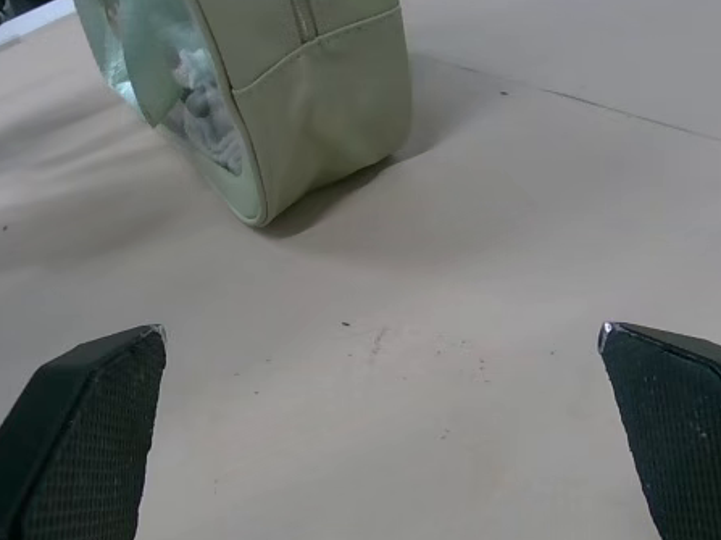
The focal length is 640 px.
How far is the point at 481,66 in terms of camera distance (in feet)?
1.23

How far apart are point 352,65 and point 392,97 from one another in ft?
0.09

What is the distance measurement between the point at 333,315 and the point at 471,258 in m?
0.06

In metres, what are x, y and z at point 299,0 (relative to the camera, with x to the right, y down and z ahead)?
(-0.025, -0.108, 0.255)

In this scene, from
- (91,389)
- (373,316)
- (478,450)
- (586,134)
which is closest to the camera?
(91,389)

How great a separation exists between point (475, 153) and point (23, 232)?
10.06 inches

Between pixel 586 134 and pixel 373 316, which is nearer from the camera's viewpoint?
pixel 373 316

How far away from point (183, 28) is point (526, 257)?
170 mm

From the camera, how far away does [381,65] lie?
28.9cm

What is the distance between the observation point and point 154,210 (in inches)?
13.44

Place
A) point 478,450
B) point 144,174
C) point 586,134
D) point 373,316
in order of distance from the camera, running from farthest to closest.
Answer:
point 144,174 → point 586,134 → point 373,316 → point 478,450

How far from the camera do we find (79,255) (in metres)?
0.33

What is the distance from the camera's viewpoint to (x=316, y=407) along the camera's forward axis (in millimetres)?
212

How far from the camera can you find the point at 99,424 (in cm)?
7.2

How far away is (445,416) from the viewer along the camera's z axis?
196mm

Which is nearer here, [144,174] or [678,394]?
[678,394]

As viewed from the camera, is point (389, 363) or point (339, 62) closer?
point (389, 363)

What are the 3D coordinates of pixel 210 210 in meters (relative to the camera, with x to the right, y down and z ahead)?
(-0.078, -0.031, 0.328)

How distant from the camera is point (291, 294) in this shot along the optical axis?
0.26 meters

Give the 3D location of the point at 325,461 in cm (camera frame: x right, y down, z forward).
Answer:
(-1.1, 5.8, 19.2)

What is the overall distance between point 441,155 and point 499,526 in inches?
7.75

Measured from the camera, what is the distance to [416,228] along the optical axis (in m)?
0.28

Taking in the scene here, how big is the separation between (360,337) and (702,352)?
0.520 feet
